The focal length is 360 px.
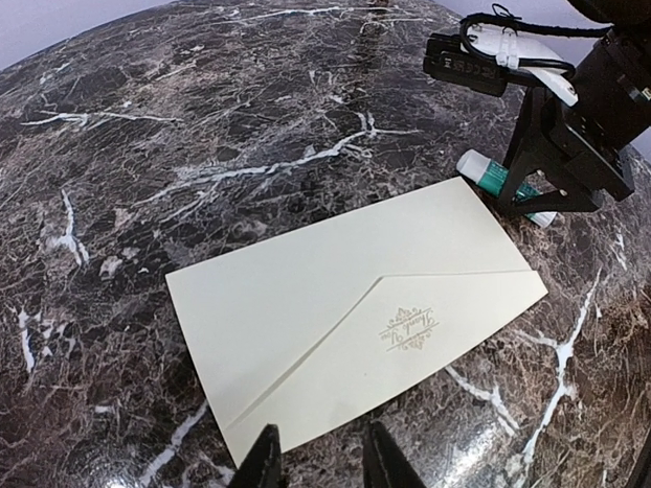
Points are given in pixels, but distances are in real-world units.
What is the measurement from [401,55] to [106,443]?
0.432 metres

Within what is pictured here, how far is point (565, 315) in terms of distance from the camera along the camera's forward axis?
21.1cm

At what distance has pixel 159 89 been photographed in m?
0.276

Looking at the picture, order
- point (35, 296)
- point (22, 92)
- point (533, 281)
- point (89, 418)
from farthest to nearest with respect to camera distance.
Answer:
point (22, 92) → point (533, 281) → point (35, 296) → point (89, 418)

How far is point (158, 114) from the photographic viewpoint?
0.258 metres

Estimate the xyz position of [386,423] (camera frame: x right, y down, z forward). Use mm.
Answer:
(31, 90, 163)

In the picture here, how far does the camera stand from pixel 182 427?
0.147 metres

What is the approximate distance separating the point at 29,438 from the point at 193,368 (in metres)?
0.105

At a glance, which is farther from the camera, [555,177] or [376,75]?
[376,75]

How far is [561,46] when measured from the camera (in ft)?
1.472

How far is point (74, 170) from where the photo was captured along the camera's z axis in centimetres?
21.6

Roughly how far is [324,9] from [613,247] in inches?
17.38

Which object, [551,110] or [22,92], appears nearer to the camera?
[551,110]

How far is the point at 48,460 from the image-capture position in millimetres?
120

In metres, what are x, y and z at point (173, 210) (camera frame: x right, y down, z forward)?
(-0.095, -0.021, 0.211)

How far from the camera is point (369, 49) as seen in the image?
0.359 m

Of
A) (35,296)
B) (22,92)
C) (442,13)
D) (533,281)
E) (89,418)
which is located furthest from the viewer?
(442,13)

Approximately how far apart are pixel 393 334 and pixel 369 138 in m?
0.156

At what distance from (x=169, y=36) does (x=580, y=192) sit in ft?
1.374

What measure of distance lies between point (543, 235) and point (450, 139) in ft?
0.370

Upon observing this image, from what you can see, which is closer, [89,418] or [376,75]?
[89,418]

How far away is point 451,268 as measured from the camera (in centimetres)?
21.5

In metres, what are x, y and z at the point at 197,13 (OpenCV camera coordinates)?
(-0.161, -0.296, 0.373)
